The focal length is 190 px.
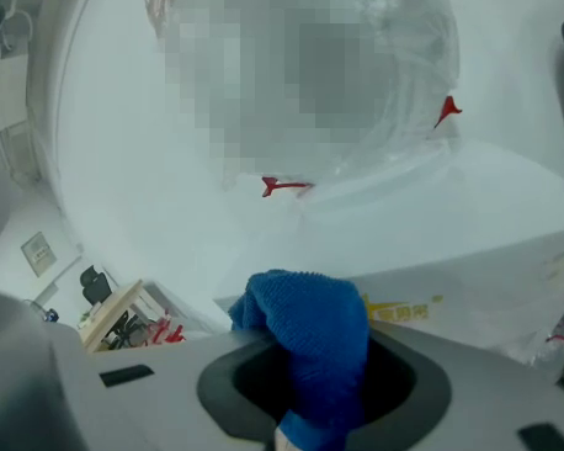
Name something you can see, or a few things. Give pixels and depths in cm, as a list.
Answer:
- blue cloth (306, 340): 6.7 cm

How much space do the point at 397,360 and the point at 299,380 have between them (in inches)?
1.60

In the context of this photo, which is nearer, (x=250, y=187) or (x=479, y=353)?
(x=479, y=353)

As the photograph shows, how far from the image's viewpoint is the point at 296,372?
0.219ft

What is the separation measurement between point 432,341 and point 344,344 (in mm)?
40

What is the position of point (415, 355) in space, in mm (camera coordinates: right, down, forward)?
(48, 51, 50)

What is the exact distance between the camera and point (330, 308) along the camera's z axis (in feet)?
0.23

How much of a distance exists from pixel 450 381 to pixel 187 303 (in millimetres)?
1225

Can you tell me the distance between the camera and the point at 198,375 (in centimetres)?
5.4

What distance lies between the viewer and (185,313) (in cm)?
118.1

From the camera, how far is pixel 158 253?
0.85 metres

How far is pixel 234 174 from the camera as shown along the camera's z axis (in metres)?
0.40

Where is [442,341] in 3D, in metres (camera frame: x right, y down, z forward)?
(0.066, 0.051, 0.052)

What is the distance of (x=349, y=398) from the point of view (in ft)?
0.19

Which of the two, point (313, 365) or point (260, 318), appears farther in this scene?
point (260, 318)

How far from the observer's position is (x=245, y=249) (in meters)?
0.51

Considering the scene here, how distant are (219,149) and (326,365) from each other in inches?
17.65

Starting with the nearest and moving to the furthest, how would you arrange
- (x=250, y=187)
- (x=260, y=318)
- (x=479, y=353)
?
(x=479, y=353) < (x=260, y=318) < (x=250, y=187)
